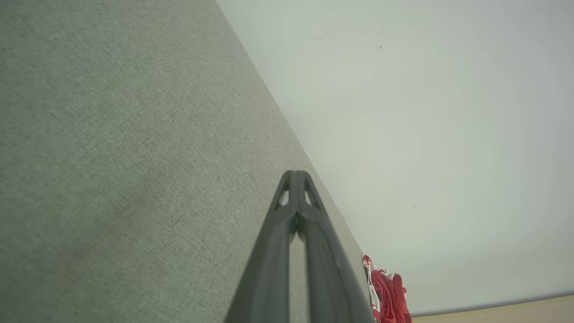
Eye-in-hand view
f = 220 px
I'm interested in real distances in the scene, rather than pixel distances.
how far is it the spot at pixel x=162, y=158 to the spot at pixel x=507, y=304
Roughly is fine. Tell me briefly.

Just about 166cm.

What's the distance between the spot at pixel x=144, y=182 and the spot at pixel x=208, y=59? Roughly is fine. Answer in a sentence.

It comes to 17cm.

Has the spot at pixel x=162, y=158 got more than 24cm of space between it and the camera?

Nope

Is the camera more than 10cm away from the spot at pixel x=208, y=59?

Yep

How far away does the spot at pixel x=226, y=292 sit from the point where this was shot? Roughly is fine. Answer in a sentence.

The depth is 18cm.

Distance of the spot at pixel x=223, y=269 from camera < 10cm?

Nope

